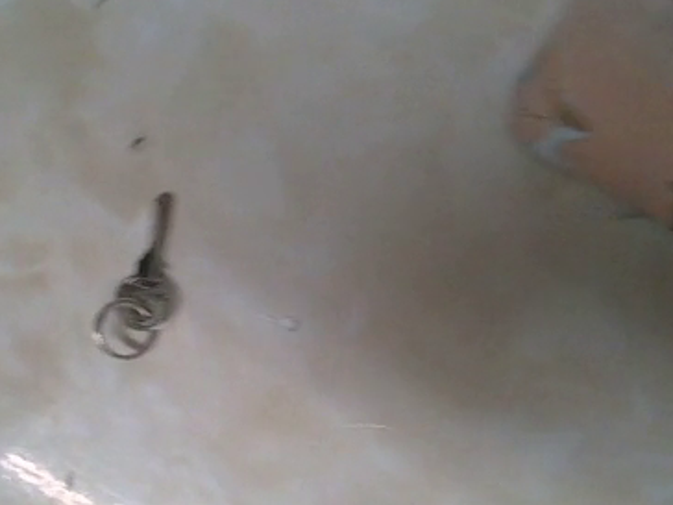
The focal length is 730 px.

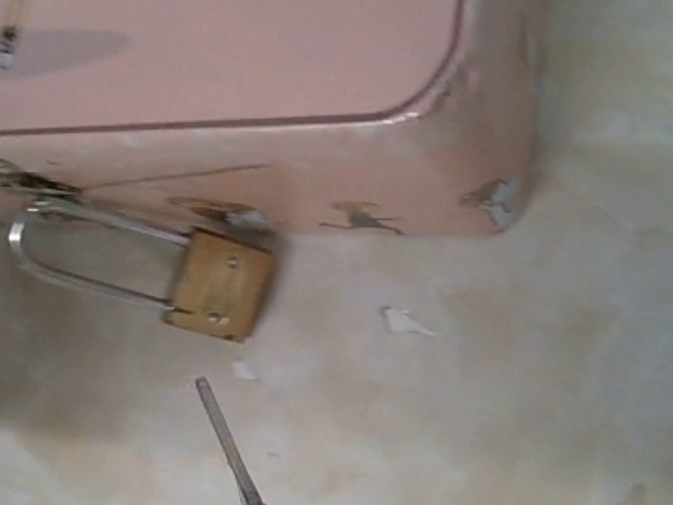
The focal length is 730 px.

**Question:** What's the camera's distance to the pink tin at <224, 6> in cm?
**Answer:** Around 14.8cm.

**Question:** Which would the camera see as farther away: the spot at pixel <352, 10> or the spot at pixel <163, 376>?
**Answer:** The spot at pixel <163, 376>.

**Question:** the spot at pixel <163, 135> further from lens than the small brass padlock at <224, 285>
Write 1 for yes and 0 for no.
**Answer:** 0

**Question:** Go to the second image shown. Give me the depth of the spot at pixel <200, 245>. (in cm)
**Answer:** Around 21.3cm.

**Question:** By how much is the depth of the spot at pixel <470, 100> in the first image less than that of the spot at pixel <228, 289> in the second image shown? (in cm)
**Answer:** 3.3cm.

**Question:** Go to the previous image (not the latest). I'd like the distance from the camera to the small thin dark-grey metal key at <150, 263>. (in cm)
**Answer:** Around 18.0cm.

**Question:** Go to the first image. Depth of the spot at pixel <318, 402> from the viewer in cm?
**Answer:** Around 17.7cm.

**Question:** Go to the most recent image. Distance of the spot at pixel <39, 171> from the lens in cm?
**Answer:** Around 18.1cm.

